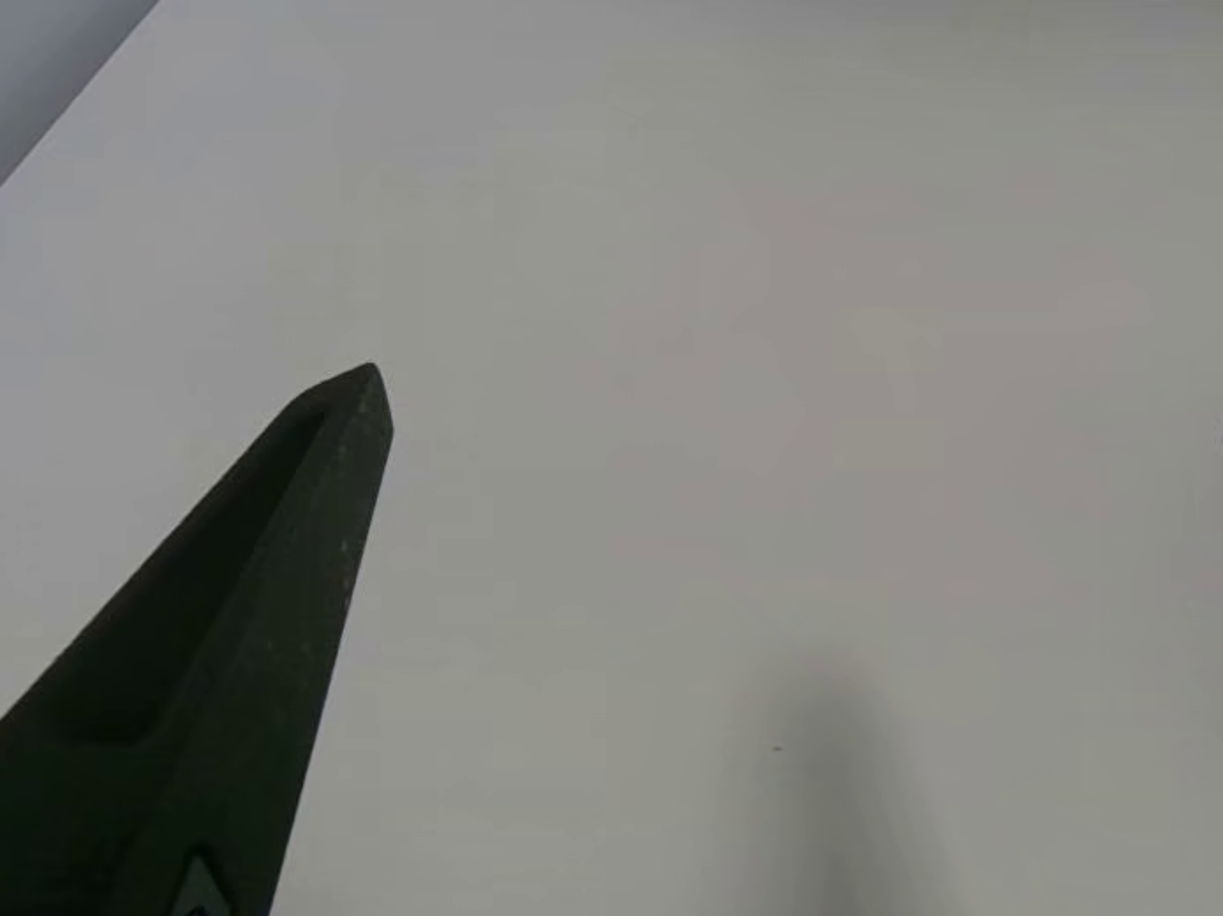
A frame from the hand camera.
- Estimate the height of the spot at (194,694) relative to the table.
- 4.2 inches
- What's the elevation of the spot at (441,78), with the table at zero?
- 0.0 inches
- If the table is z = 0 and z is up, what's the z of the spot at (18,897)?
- 4.4 inches
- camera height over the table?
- 6.8 inches
